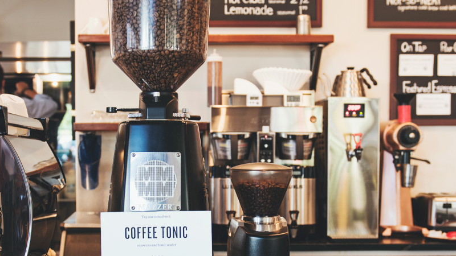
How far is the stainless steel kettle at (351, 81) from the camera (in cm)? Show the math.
Opposite edges: (333, 83), (377, 83)
Physical size ≈ 21.6 cm
Size in pixels = 377 − 333 = 44 px
Focal length ≈ 550 px
Distance from the camera = focal length × physical size / size in pixels = 550 × 21.6 / 44 = 270.0 cm
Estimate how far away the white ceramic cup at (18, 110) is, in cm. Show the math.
Opposite edges: (11, 94), (20, 135)
Physical size ≈ 10.3 cm
Size in pixels = √((20 − 11)² + (135 − 94)²) = 42 px
Distance from the camera = focal length × physical size / size in pixels = 550 × 10.3 / 42 = 134.9 cm
